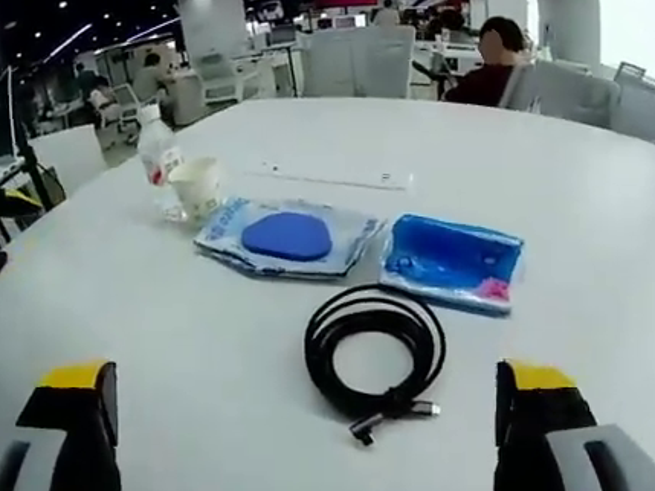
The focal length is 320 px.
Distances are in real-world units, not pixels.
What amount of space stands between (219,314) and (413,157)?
0.447 metres

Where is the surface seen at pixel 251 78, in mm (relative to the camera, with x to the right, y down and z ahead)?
(-818, -1846, 3173)

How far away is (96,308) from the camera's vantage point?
31.7 cm

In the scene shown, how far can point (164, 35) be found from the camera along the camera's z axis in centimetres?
441.9

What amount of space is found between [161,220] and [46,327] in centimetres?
25.5

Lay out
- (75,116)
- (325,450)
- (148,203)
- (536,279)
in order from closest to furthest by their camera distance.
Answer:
(325,450), (536,279), (148,203), (75,116)

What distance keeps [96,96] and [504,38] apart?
4843mm

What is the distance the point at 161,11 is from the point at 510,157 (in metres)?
6.296

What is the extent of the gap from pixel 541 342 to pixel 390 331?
14.8cm

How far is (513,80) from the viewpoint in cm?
120.4

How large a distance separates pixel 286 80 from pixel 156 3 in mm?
3323

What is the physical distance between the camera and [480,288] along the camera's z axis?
0.291 m

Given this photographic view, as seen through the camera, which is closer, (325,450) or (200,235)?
(325,450)

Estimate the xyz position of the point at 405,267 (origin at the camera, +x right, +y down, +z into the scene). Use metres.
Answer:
(0.078, 0.023, 0.318)

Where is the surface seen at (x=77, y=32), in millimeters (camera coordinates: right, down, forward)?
(-4569, -3914, 3643)

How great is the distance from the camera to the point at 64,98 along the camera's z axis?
362.0cm

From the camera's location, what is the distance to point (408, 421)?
212mm

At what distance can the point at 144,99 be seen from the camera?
3510 millimetres

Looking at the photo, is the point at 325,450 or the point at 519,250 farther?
the point at 519,250

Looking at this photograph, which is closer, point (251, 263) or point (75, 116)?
point (251, 263)

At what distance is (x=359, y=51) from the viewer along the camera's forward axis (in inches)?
41.66

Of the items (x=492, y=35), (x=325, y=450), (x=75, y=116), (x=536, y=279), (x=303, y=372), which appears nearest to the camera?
(x=325, y=450)

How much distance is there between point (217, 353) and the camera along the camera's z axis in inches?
10.76
